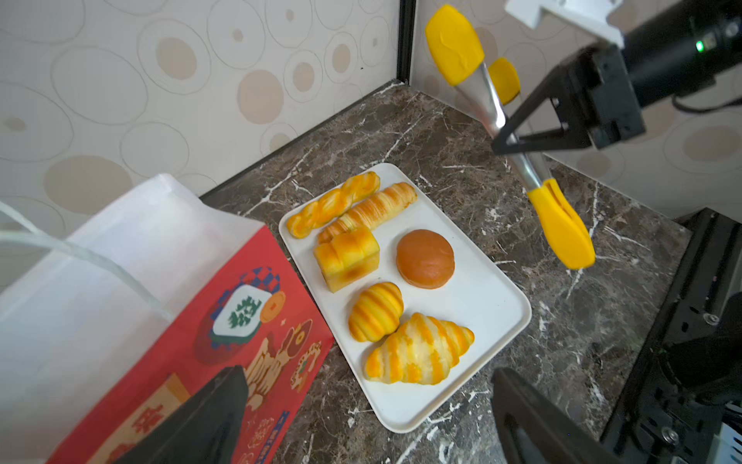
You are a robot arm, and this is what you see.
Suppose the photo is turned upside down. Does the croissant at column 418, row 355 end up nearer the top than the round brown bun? yes
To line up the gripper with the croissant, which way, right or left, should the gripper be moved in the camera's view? right
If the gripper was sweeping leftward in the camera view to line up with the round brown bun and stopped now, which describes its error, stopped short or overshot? overshot
